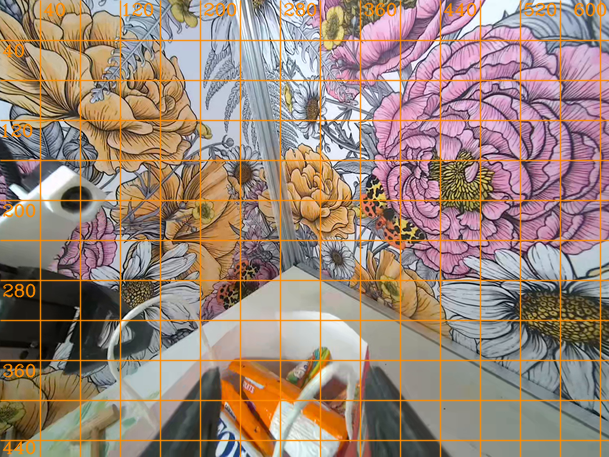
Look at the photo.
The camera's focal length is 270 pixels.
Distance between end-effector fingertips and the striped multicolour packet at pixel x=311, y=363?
Looks like 209 millimeters.

